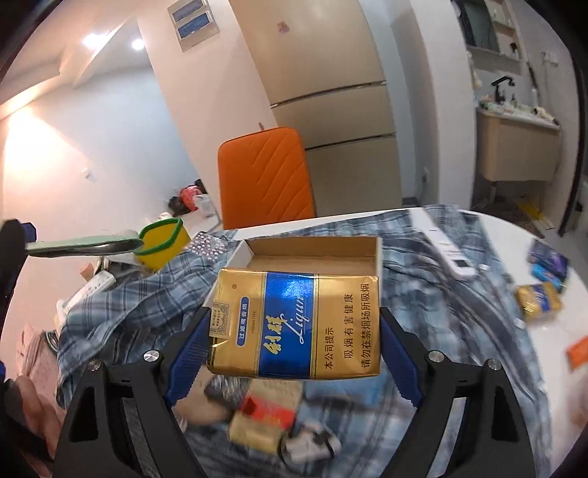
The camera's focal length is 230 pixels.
<question>The spot at (x=359, y=374) is how far from the camera?</question>
<answer>The z-distance from the camera to the spot at (x=359, y=374) is 9.5 centimeters.</answer>
<question>Find the depth of the spot at (x=163, y=248).</question>
<answer>From the viewpoint of this photo, the spot at (x=163, y=248) is 43.1 centimeters away.</answer>
<question>how far the spot at (x=359, y=374) from the spot at (x=388, y=347)</question>
<answer>The spot at (x=359, y=374) and the spot at (x=388, y=347) are 2.1 centimeters apart.</answer>
<question>Find the depth of the spot at (x=313, y=97).</question>
<answer>The camera depth at the spot at (x=313, y=97) is 80.9 centimeters.</answer>
<question>Seen from the camera, which is farther off, the spot at (x=479, y=268) or the spot at (x=388, y=347)?</question>
<answer>Out of the spot at (x=479, y=268) and the spot at (x=388, y=347), the one further from the camera is the spot at (x=479, y=268).</answer>
